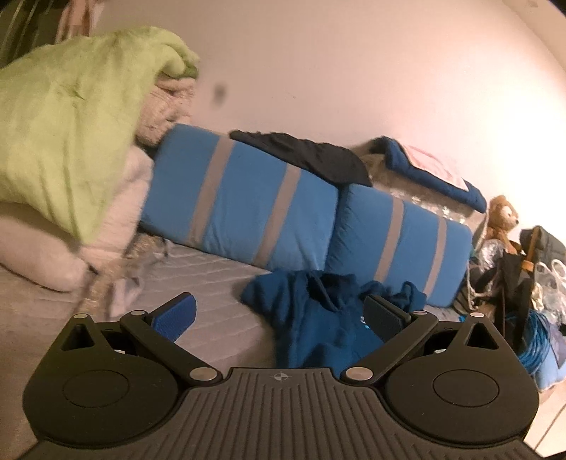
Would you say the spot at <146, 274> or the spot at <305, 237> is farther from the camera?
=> The spot at <305, 237>
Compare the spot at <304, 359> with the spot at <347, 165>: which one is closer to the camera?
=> The spot at <304, 359>
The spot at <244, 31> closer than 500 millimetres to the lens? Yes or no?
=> No
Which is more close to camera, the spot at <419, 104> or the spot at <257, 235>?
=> The spot at <257, 235>
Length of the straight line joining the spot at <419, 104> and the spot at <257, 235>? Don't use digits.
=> Nine hundred forty-three millimetres
